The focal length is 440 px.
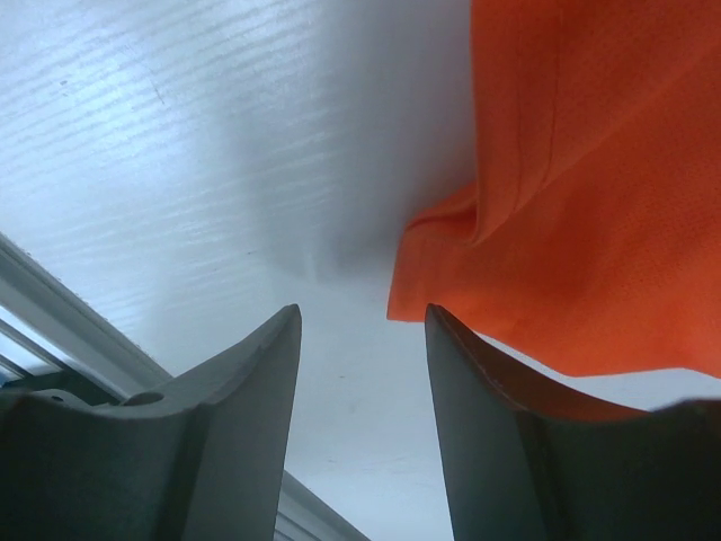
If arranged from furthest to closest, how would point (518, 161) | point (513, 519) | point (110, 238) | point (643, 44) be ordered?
point (110, 238)
point (518, 161)
point (643, 44)
point (513, 519)

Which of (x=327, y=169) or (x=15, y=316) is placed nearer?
(x=327, y=169)

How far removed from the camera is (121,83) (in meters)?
0.119

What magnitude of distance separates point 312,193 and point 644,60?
3.58 inches

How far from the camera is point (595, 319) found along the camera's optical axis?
0.486 ft

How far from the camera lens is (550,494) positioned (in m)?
0.057

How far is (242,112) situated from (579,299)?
0.121 metres

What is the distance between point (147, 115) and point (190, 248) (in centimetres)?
5.0

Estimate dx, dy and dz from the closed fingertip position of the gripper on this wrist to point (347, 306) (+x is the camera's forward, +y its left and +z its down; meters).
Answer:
(0.023, 0.004, -0.006)

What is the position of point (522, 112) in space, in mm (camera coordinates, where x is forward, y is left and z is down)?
(107, -39, -40)

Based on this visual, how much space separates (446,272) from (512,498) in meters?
0.090

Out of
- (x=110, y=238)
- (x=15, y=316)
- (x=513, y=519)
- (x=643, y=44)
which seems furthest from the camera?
(x=15, y=316)

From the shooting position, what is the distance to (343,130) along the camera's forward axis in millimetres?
122

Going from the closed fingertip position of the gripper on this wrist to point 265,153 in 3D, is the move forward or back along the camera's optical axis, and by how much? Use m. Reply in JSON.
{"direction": "back", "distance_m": 0.020}

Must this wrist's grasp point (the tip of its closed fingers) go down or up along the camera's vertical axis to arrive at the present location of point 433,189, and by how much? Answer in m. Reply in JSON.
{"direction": "up", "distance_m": 0.044}

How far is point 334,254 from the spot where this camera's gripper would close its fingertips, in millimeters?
27

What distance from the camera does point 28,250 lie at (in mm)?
169

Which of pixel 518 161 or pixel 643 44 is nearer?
pixel 643 44

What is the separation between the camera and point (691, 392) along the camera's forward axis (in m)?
0.189

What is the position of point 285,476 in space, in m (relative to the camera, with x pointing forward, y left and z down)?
(0.303, 0.053, 0.138)

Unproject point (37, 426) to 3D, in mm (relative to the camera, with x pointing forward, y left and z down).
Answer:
(37, 28, 13)

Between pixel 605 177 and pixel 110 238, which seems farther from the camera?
pixel 110 238

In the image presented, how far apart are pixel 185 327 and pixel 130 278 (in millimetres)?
32

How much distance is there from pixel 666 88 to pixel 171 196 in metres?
0.141

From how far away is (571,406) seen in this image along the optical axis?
0.072m

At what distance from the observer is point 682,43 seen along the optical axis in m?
0.093

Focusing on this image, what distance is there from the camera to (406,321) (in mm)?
168
